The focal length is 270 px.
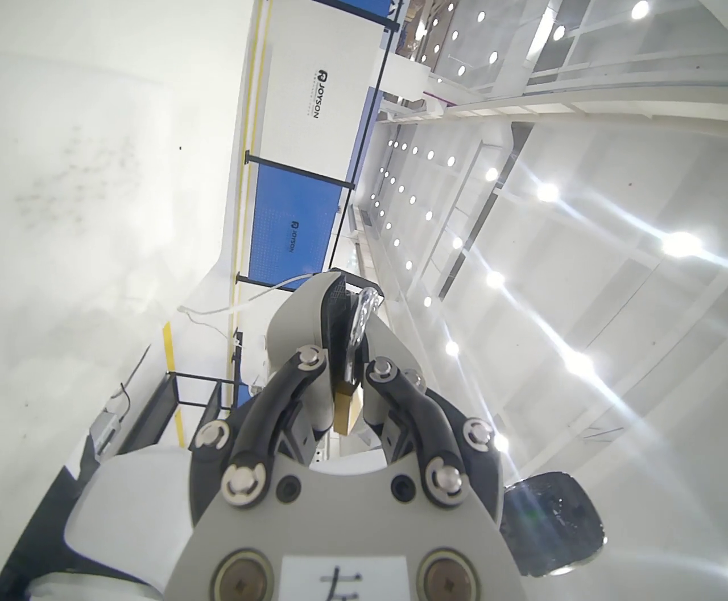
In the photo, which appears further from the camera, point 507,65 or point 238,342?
point 507,65

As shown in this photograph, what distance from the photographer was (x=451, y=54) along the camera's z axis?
6027mm

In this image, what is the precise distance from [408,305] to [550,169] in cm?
392.1

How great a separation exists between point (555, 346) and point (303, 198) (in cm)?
382.8

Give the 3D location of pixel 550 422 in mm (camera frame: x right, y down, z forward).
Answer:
(2654, 1647, 3551)

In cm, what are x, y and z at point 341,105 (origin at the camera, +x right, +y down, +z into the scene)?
(-11.7, -182.7, 250.4)

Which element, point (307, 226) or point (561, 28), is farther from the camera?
point (561, 28)

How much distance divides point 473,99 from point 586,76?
2.310m

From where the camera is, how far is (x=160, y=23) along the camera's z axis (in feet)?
0.778

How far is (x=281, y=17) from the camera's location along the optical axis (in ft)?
6.974

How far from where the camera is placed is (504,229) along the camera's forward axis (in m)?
4.734

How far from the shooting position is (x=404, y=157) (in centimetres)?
780.0

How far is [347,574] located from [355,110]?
3.101 metres

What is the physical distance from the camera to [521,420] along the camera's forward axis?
391.8 centimetres

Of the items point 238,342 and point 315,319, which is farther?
point 238,342

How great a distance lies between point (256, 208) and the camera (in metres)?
2.998

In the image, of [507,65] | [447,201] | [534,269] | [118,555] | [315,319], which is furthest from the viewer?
[447,201]

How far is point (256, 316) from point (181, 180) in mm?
3733

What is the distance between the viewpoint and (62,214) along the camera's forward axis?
198 mm

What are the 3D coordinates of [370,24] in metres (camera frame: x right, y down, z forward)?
(0.140, -2.332, 2.171)

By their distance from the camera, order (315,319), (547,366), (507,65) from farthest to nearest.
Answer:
(507,65), (547,366), (315,319)

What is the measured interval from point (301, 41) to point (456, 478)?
124.61 inches

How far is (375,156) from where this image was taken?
7.971 m
